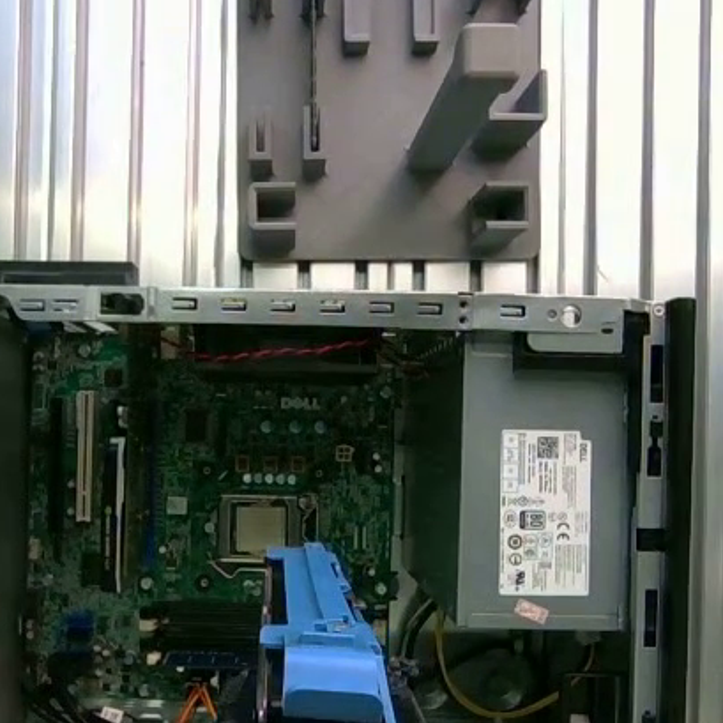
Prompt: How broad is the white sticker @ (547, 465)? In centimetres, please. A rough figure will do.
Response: It measures about 4 centimetres.

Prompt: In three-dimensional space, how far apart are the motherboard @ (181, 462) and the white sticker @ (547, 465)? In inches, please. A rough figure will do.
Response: Estimated: 9 inches.

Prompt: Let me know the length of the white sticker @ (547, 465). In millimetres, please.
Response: close to 76 millimetres

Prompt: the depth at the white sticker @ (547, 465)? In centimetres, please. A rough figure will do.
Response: Depth: 33 centimetres.

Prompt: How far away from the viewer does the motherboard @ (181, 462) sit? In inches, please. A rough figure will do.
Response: The motherboard @ (181, 462) sits about 18 inches away.

